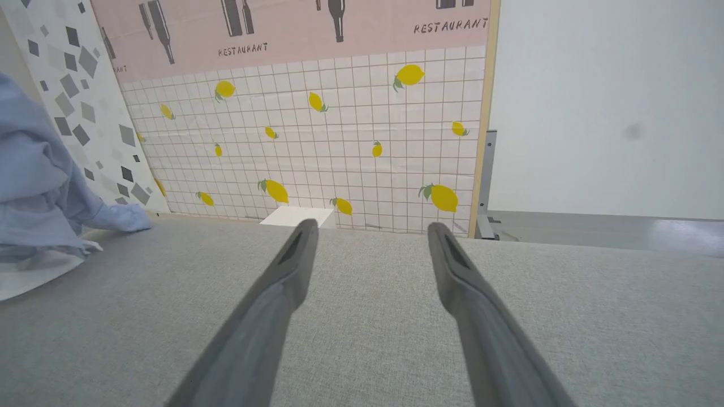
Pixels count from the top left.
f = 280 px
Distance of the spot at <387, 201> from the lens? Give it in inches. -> 35.8 inches
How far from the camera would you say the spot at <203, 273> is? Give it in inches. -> 13.1 inches
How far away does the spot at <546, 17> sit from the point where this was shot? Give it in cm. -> 73.8 centimeters
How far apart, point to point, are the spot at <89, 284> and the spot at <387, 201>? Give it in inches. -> 28.5 inches
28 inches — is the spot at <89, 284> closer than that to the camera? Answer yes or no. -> yes
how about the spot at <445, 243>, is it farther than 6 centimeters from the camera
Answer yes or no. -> yes
